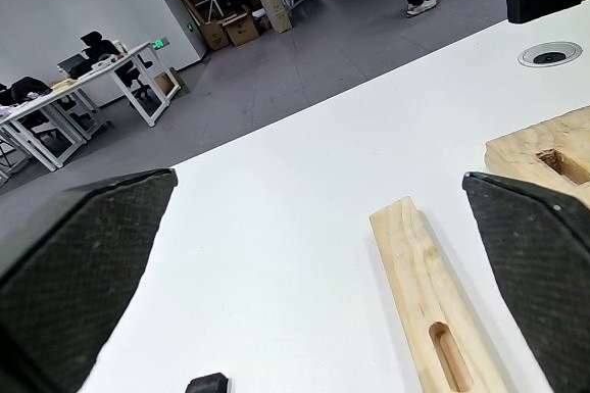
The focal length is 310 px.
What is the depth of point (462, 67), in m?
0.400
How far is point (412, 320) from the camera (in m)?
0.168
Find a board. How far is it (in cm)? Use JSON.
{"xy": [454, 361], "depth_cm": 15.0}
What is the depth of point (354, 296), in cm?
21.5
